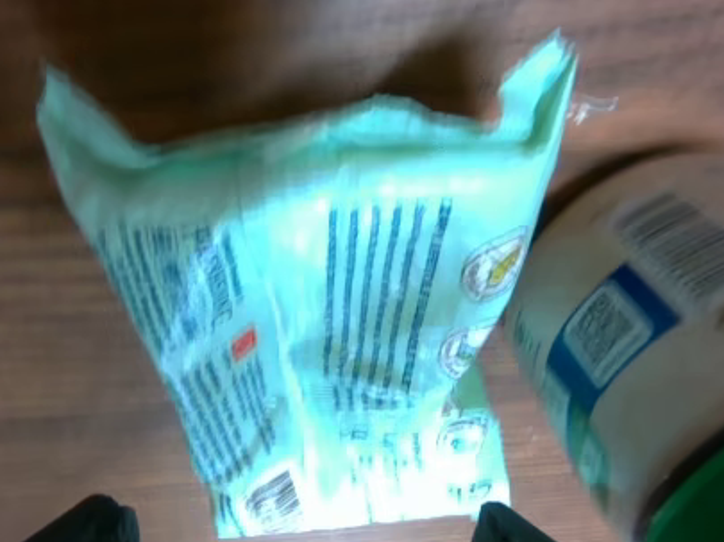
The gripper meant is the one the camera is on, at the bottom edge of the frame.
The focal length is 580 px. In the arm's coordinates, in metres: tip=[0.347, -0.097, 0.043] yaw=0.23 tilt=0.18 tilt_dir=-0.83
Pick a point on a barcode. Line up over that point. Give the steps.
Barcode: at (699, 254)
Spot straight below the gripper: (282, 335)
Offset right in the picture: about 0.067 m
Offset up in the picture: about 0.037 m
Picture right, in the arm's axes = (cos(yaw), sin(yaw)) = (cos(0.23), sin(0.23)) = (0.974, 0.228)
Picture up, in the arm's axes = (-sin(yaw), cos(yaw)) = (-0.228, 0.974)
Move = offset right * picture right + offset up * picture up = 0.067 * (0.974, 0.228) + 0.037 * (-0.228, 0.974) = (0.057, 0.051) m
Goal = tip + move = (0.347, -0.097) + (0.057, 0.051) = (0.404, -0.046) m
Distance to move = sqrt(0.057^2 + 0.051^2) = 0.076 m
Lined up to begin with (within 0.02 m)? 0.076 >= 0.02, so no
